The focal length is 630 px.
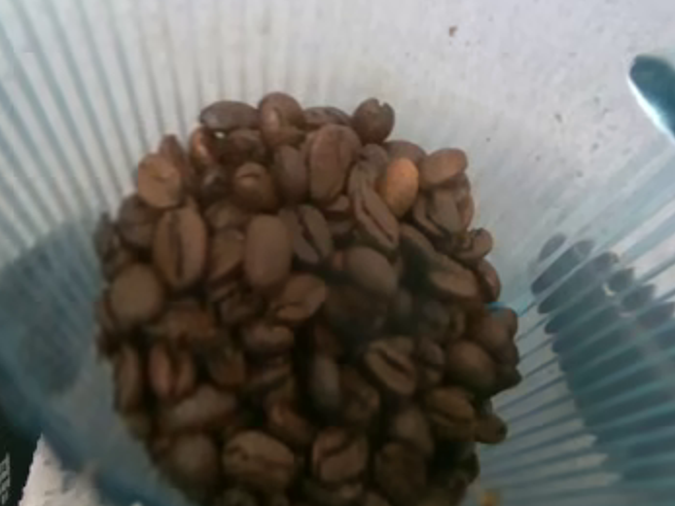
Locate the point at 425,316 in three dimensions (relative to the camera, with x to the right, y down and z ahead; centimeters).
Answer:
(1.5, 1.1, 11.5)

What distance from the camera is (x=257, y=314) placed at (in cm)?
10.2

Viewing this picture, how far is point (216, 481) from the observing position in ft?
0.32

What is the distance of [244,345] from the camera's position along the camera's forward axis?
10.2cm

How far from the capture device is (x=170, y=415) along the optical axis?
0.315 feet

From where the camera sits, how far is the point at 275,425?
3.98 inches

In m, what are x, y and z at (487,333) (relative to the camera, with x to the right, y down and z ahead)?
(0.027, 0.015, 0.120)

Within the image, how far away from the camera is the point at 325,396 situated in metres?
0.10

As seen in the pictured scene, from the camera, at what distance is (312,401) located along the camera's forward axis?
0.10 metres

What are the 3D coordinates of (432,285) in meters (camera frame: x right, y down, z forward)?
(0.017, 0.006, 0.116)

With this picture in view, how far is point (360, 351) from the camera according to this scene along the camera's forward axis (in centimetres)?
10.9

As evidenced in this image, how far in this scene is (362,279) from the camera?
10.7 cm
